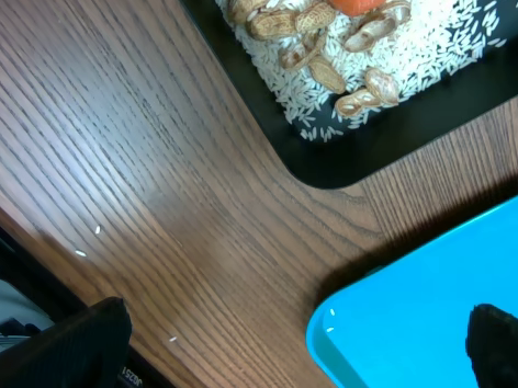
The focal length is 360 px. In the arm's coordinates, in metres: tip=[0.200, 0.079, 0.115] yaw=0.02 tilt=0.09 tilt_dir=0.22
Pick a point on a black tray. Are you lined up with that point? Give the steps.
Black tray: at (310, 168)
Going straight down, the gripper lands at: (280, 160)
Offset right in the image ≈ 0.015 m
Offset up in the image ≈ 0.004 m
Image right, in the arm's axes = (cos(yaw), sin(yaw)) = (cos(0.02), sin(0.02)) = (1.000, 0.020)
Image up, in the arm's axes = (-sin(yaw), cos(yaw)) = (-0.020, 1.000)
Move = offset right × image right + offset up × image up = 0.015 × (1.000, 0.020) + 0.004 × (-0.020, 1.000) = (0.015, 0.004) m
Goal = tip + move = (0.200, 0.079) + (0.015, 0.004) = (0.215, 0.083) m
Length of the move = √(0.015² + 0.004²) = 0.016 m
Lined up (within 0.02 m)? 0.016 < 0.02, so yes
